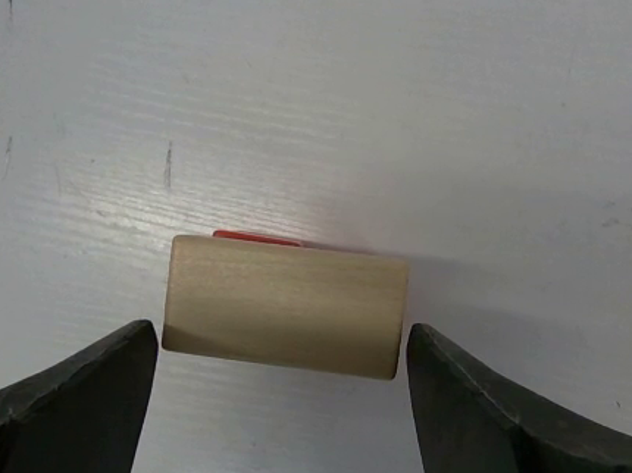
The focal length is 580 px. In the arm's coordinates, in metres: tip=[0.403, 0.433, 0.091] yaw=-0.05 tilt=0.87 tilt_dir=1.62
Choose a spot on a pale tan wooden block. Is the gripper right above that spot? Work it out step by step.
Pale tan wooden block: at (279, 304)
Going straight down, the gripper lands at: (278, 337)
Error right in the picture ≈ 0.002 m
Error up in the picture ≈ 0.009 m
Picture right, in the arm's axes = (cos(yaw), sin(yaw)) = (cos(-0.05), sin(-0.05)) = (0.999, -0.050)
Picture up, in the arm's axes = (-sin(yaw), cos(yaw)) = (0.050, 0.999)
Move = error right × picture right + error up × picture up = 0.002 × (0.999, -0.050) + 0.009 × (0.050, 0.999) = (0.002, 0.009) m
New position = tip + move = (0.403, 0.433) + (0.002, 0.009) = (0.405, 0.442) m
Distance to move = √(0.002² + 0.009²) = 0.009 m
Lined up (within 0.02 m)? 0.009 < 0.02, so yes
